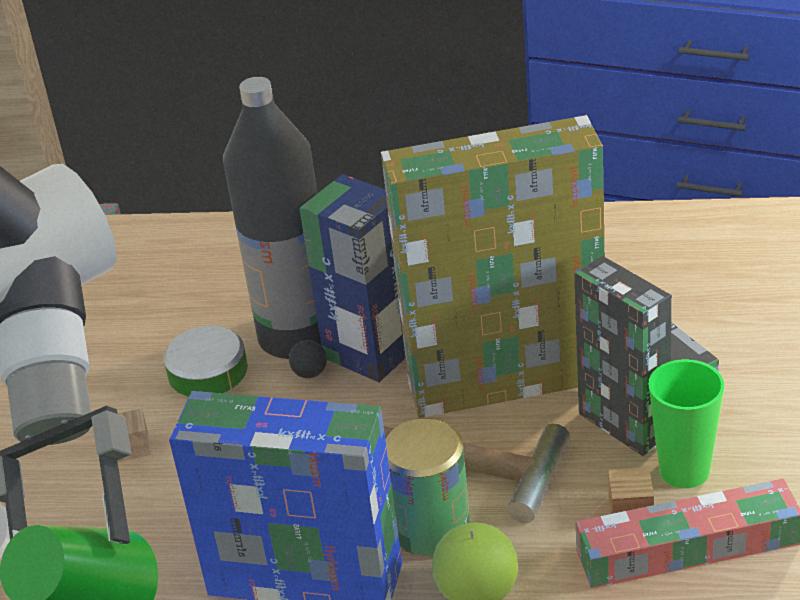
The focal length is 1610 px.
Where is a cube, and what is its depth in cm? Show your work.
Pixel: (629, 489)
Endpoints: (609, 491), (652, 488)
Size in the image = √((652 − 609)² + (491 − 488)²) = 43 px
Physical size ≈ 3.9 cm
Depth = focal length × physical size ÷ size in the image = 1610 × 3.9 ÷ 43 = 146.0 cm
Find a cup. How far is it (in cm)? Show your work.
Pixel: (685, 426)
Endpoints: (687, 360), (687, 487)
Size in the image = 487 − 360 = 127 px
Physical size ≈ 12.1 cm
Depth = focal length × physical size ÷ size in the image = 1610 × 12.1 ÷ 127 = 153.4 cm
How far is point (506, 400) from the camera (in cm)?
162.2
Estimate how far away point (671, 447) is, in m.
1.473
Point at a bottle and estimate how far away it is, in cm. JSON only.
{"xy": [272, 218], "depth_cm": 159.3}
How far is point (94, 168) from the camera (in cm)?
373.9
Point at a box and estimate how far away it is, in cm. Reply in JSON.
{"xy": [620, 349], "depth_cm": 148.8}
